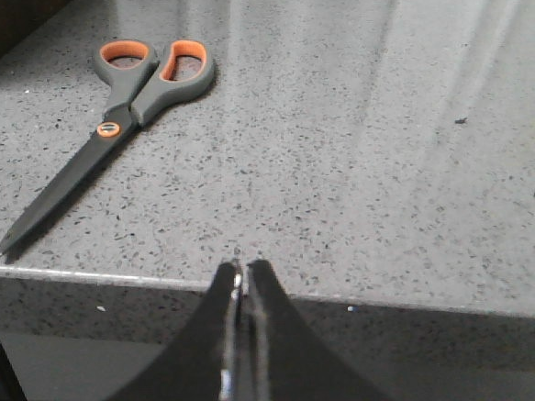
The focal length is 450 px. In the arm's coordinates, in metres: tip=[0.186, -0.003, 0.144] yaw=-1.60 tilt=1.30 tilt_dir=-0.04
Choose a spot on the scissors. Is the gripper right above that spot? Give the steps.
Scissors: at (128, 107)
Where the gripper would land: (241, 373)
Error right in the image ≈ -0.060 m
Error up in the image ≈ 0.142 m
Image right, in the arm's axes = (cos(yaw), sin(yaw)) = (cos(-1.60), sin(-1.60)) = (-0.029, -1.000)
Image up, in the arm's axes = (-sin(yaw), cos(yaw)) = (1.000, -0.029)
Move = error right × image right + error up × image up = -0.060 × (-0.029, -1.000) + 0.142 × (1.000, -0.029) = (0.144, 0.056) m
New position = tip + move = (0.186, -0.003) + (0.144, 0.056) = (0.330, 0.053) m
Length of the move = √(0.144² + 0.056²) = 0.155 m
Lined up (within 0.02 m)? 0.155 ≥ 0.02, so no
